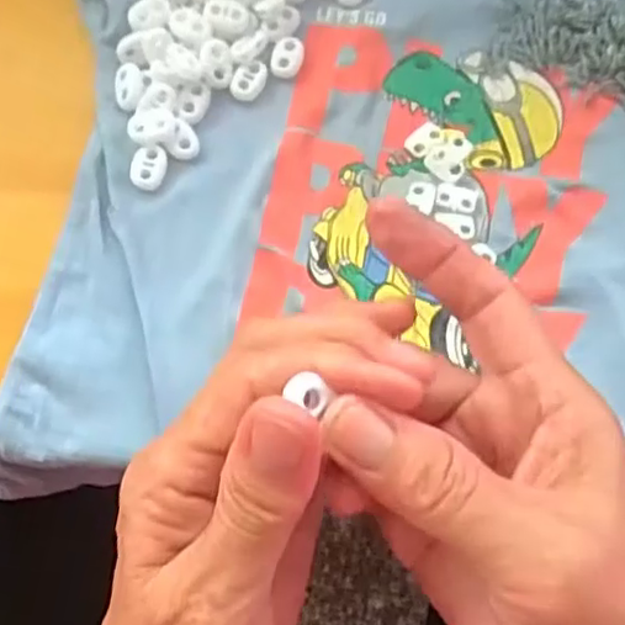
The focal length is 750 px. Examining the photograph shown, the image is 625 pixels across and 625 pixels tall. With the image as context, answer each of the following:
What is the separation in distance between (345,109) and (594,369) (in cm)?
16.5

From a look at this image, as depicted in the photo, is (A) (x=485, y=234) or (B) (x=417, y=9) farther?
(B) (x=417, y=9)

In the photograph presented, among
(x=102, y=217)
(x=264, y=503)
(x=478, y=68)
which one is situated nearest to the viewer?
(x=264, y=503)

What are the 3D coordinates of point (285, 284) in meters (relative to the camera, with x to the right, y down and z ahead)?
(-0.012, -0.012, 0.330)

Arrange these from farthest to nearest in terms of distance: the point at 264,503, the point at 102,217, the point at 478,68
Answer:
the point at 478,68
the point at 102,217
the point at 264,503

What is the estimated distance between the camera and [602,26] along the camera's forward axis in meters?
0.375

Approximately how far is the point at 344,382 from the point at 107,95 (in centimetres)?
22.5

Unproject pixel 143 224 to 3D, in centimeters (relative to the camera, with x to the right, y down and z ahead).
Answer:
(-7.7, -4.0, 33.7)

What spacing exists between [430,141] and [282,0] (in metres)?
0.103

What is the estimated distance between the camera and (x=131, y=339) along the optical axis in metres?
0.320

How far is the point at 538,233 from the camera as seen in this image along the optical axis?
1.140 ft

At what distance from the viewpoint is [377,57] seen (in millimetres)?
372

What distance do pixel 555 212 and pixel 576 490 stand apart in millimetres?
186

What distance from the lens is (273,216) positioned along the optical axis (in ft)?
1.120

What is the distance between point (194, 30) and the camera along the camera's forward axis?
0.359 metres

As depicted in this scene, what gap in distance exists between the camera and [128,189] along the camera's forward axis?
1.122 ft

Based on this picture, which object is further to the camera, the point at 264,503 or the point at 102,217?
the point at 102,217

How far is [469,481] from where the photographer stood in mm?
186

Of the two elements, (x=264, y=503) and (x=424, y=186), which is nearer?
(x=264, y=503)

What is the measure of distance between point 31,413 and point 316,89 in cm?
19.9

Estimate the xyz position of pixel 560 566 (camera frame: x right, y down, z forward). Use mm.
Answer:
(57, 58, 175)

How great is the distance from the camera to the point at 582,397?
20.6 cm
